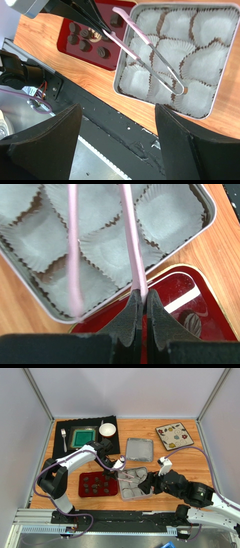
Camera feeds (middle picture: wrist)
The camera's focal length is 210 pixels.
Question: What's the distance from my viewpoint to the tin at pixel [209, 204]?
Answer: 19.9 cm

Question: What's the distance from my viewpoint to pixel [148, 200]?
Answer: 22.4 cm

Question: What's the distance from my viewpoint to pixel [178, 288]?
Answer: 24.0 cm

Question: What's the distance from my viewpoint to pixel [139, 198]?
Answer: 22.3 cm

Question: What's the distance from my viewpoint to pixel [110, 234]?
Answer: 23.4 cm

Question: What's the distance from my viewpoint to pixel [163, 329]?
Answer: 7.9 cm

